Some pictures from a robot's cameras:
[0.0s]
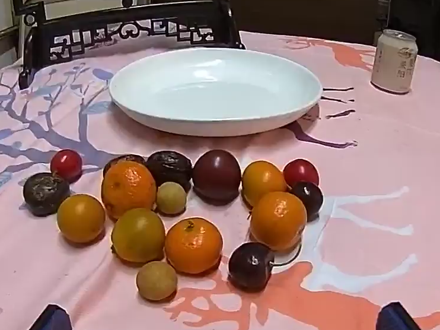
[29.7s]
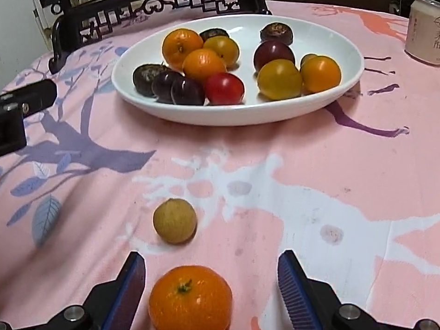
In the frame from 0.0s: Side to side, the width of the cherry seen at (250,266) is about 1 inch.
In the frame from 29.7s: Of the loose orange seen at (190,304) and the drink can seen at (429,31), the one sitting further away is the drink can.
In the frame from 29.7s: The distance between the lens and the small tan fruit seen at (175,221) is 6 inches.
